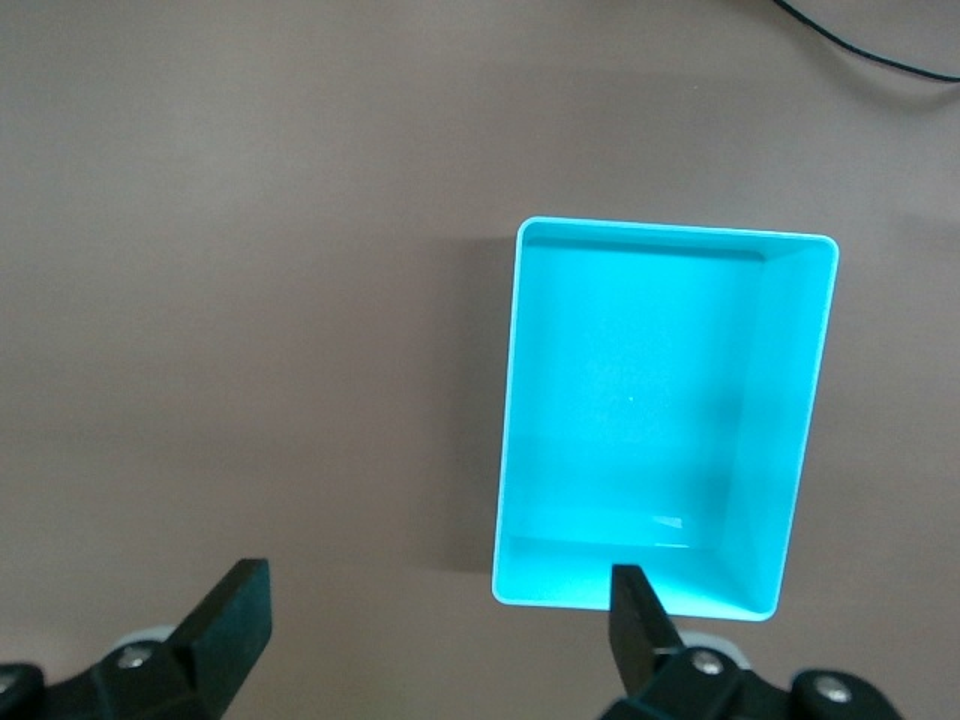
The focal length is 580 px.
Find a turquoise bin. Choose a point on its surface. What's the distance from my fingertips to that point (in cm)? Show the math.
Where the fingertips would meet: at (445, 573), depth: about 16.4 cm
Turquoise bin: at (668, 341), depth: about 54.6 cm
Forward = object depth - fingertip depth = 54.6 - 16.4 = 38.2 cm
Right of the fingertips: about 18.5 cm
Down from the fingertips: about -8.0 cm
Total distance = sqrt(forward^2 + right^2 + down^2) = sqrt(38.2^2 + 18.5^2 + (-8.0)^2) = 43.2 cm
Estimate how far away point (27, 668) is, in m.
0.103
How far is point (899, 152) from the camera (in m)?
0.509
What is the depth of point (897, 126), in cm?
50.6
